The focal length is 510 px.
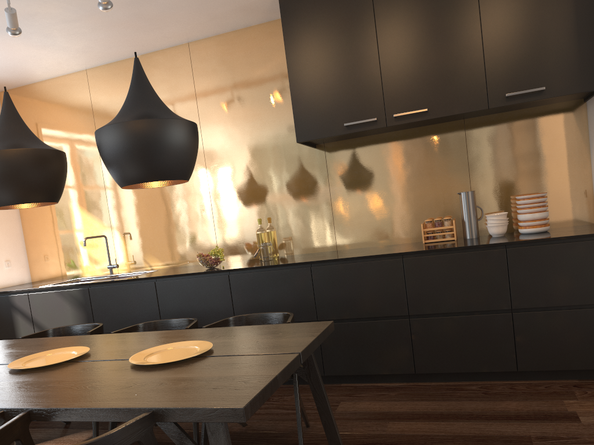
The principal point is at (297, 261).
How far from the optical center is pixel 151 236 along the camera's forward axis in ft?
15.5

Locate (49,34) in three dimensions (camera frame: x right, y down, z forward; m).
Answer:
(-1.85, -1.70, 3.84)

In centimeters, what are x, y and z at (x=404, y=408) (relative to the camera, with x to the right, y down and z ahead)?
(63, 87, 303)

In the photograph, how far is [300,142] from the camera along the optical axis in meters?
3.72

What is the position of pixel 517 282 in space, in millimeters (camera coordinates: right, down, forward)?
(1349, 131, 3142)

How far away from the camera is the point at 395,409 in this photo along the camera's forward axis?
119 inches

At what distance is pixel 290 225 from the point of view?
4290mm

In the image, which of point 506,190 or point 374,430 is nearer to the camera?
point 374,430

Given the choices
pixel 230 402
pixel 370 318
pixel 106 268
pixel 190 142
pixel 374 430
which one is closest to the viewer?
pixel 230 402

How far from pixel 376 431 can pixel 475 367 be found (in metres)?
0.91

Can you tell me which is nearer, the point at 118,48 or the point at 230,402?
the point at 230,402

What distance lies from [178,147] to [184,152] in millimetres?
35

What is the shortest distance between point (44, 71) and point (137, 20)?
4.53ft

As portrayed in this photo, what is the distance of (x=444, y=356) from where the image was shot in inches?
131

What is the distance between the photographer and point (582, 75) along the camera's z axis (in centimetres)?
310

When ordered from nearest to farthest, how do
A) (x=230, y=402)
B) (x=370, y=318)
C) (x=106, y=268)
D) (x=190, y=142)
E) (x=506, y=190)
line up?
1. (x=230, y=402)
2. (x=190, y=142)
3. (x=370, y=318)
4. (x=506, y=190)
5. (x=106, y=268)

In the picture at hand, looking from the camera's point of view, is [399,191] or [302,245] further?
[302,245]

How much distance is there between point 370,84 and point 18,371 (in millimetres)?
2712

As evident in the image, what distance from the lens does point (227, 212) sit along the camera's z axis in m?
4.45

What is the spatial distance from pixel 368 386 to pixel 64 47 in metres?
3.54

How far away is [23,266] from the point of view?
16.8 feet

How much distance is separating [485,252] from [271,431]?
1689 millimetres

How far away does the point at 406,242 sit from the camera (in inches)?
158
